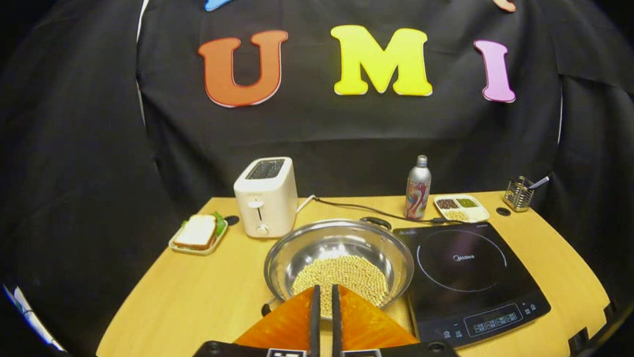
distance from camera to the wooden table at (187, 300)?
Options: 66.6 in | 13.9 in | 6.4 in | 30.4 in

13.9 in

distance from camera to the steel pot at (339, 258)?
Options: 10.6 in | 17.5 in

17.5 in

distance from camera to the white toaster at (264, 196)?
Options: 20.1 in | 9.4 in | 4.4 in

20.1 in

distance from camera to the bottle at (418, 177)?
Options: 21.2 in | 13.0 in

21.2 in

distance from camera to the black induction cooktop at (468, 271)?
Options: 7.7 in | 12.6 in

12.6 in

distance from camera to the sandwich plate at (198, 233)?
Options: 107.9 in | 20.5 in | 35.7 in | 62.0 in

20.5 in

